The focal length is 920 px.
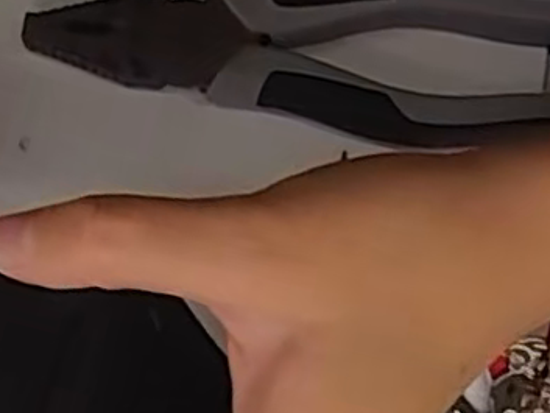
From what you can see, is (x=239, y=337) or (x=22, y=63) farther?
(x=22, y=63)

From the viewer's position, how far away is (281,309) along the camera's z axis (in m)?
0.180

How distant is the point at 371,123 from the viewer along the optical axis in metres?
0.289

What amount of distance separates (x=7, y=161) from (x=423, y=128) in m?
0.131

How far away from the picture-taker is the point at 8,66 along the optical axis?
0.296 m

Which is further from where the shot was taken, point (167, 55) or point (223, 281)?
point (167, 55)

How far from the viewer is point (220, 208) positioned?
0.590 feet

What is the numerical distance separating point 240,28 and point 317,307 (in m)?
0.132

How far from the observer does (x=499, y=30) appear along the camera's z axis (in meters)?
0.304

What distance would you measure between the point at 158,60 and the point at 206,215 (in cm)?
11.7

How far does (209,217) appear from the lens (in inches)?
7.06

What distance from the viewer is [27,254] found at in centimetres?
18.1

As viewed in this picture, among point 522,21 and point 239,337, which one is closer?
point 239,337

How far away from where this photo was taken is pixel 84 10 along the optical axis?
11.36 inches

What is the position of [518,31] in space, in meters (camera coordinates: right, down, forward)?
(0.078, -0.057, 0.303)

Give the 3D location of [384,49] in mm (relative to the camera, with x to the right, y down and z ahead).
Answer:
(36, -52, 306)

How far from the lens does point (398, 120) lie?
0.286 metres

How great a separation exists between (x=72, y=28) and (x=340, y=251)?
0.482ft

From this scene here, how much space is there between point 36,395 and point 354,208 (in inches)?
2.77

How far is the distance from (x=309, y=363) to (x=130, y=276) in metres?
0.038

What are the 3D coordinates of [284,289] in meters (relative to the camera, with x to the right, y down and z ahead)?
(0.002, 0.016, 0.179)
